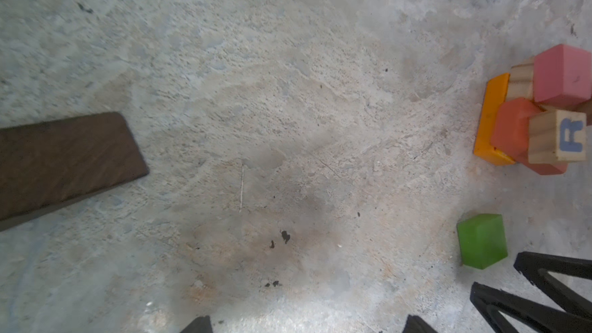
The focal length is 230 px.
If the goal is to get the pink cube located at x=562, y=75 nearer the photo's vertical midline, should I tap its left or right side?
Right.
Using a heat-style depth colormap where near is light and far is dark, would the dark brown plank located at x=63, y=159 or the yellow-orange slab located at x=491, y=120 be the darker patch? Answer the dark brown plank located at x=63, y=159 or the yellow-orange slab located at x=491, y=120.
The yellow-orange slab.
With the origin at the yellow-orange slab located at x=491, y=120 and x increasing to the right in the image, is the dark brown plank located at x=63, y=159's x coordinate positive or negative?
Negative.
Seen from the wrist camera, if the arm fetches the dark brown plank located at x=63, y=159 and brings it back to the gripper's starting point, is the trip out a move to the left?
Yes.
Would the centre of the photo get closer to the yellow-orange slab located at x=491, y=120 if the yellow-orange slab located at x=491, y=120 were nudged slightly leftward?
Yes.
Leaving out the nearer of the yellow-orange slab located at x=491, y=120 and the dark brown plank located at x=63, y=159 to the camera, is the yellow-orange slab located at x=491, y=120 the one left?
Yes.
